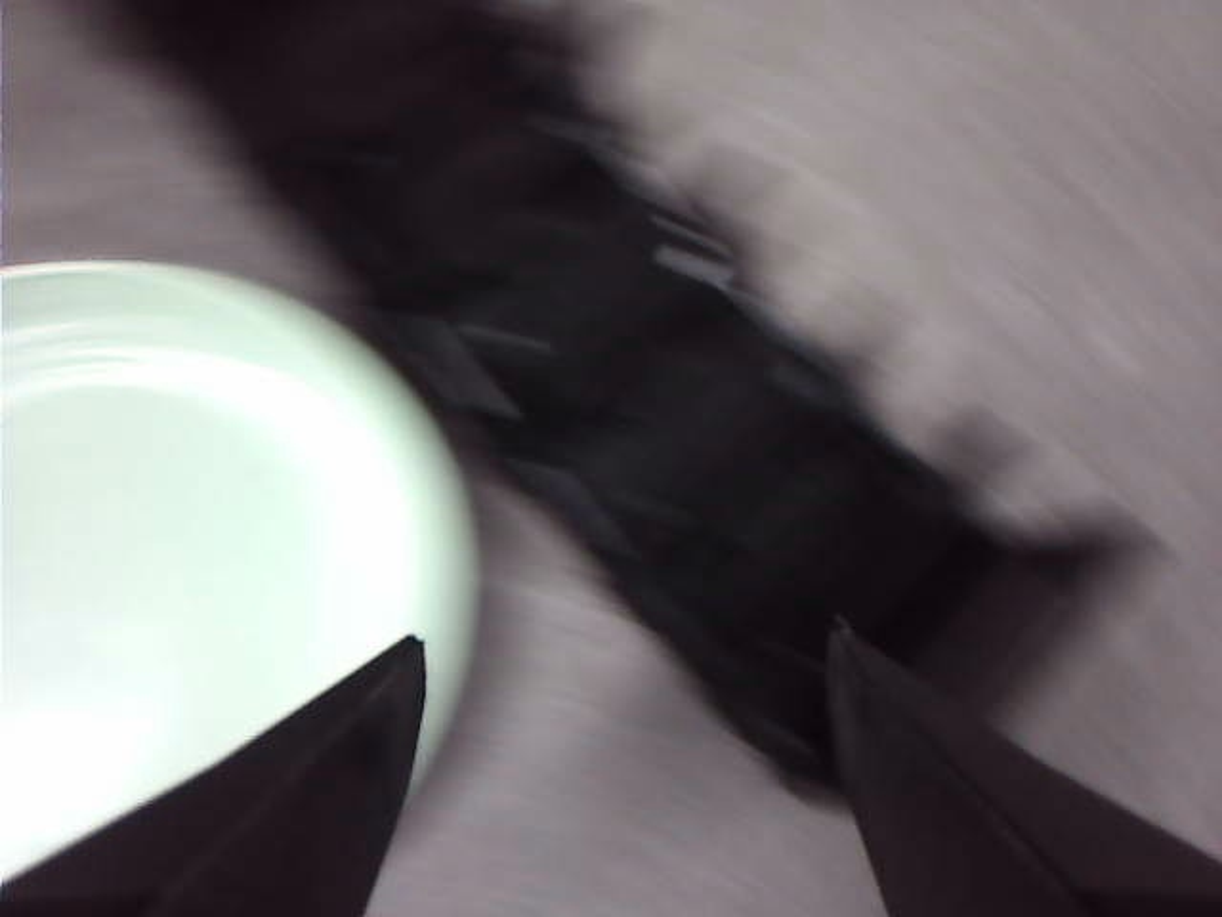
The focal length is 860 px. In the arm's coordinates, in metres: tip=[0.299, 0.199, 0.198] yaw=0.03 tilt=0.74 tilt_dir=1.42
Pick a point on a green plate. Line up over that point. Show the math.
Green plate: at (193, 537)
Spot straight below the gripper: (537, 727)
Offset right in the image ≈ -0.111 m
Offset up in the image ≈ 0.053 m
Image right, in the arm's axes = (cos(yaw), sin(yaw)) = (cos(0.03), sin(0.03)) = (1.000, 0.030)
Image up, in the arm's axes = (-sin(yaw), cos(yaw)) = (-0.030, 1.000)
Move = offset right * image right + offset up * image up = -0.111 * (1.000, 0.030) + 0.053 * (-0.030, 1.000) = (-0.113, 0.050) m
New position = tip + move = (0.299, 0.199) + (-0.113, 0.050) = (0.186, 0.249) m
Distance to move = sqrt((-0.113)^2 + 0.050^2) = 0.124 m
Lined up to begin with (within 0.02 m)? 0.124 >= 0.02, so no
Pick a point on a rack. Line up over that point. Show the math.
Rack: at (707, 480)
Spot straight below the gripper: (537, 727)
Offset right in the image ≈ 0.051 m
Offset up in the image ≈ 0.079 m
Image right, in the arm's axes = (cos(yaw), sin(yaw)) = (cos(0.03), sin(0.03)) = (1.000, 0.030)
Image up, in the arm's axes = (-sin(yaw), cos(yaw)) = (-0.030, 1.000)
Move = offset right * image right + offset up * image up = 0.051 * (1.000, 0.030) + 0.079 * (-0.030, 1.000) = (0.049, 0.081) m
New position = tip + move = (0.299, 0.199) + (0.049, 0.081) = (0.348, 0.280) m
Distance to move = sqrt(0.049^2 + 0.081^2) = 0.095 m
Lined up to begin with (within 0.02 m)? 0.095 >= 0.02, so no
